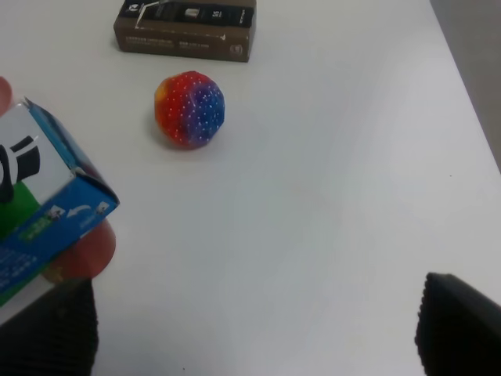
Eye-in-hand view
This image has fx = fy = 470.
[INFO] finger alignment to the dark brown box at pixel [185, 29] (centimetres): 6 left, 5 up
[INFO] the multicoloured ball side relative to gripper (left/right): left
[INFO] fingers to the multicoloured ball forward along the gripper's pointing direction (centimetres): 24
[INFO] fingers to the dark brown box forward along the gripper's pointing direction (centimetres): 35
